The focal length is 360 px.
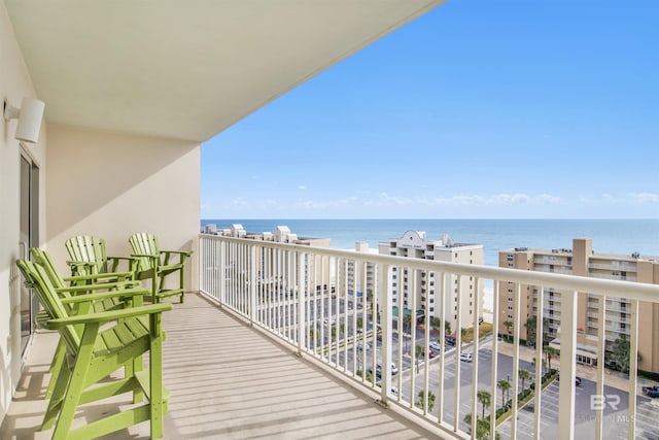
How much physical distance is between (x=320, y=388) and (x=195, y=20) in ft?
8.63

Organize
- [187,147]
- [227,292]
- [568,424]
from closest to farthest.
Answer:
[568,424]
[227,292]
[187,147]

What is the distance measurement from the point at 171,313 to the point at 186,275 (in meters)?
1.47

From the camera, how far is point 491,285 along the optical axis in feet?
6.15

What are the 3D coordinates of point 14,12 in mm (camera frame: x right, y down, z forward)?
(-2037, -1340, 2346)

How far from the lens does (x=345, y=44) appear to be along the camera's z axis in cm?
276

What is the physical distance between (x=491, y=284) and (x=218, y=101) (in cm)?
341

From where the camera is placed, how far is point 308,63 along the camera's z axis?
3.08 metres

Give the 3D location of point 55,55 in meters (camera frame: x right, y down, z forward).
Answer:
(-2.23, -1.34, 2.95)

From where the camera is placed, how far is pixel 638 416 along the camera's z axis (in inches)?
53.9

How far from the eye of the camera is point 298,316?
3.19 m

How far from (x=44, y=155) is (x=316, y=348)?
4.45 m

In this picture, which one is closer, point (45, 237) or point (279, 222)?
point (45, 237)

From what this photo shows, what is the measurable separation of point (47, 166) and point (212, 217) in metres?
27.8

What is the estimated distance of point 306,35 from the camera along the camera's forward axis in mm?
2609

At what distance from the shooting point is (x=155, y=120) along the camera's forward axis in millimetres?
4734

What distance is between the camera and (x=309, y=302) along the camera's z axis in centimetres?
319

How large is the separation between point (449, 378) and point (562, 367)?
81.1 inches

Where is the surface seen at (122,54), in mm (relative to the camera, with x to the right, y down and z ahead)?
(-1667, -1332, 2910)

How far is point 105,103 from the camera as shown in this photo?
409 centimetres

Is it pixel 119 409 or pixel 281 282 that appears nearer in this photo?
pixel 119 409

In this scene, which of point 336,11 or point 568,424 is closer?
point 568,424

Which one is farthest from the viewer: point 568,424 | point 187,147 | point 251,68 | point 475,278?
point 187,147
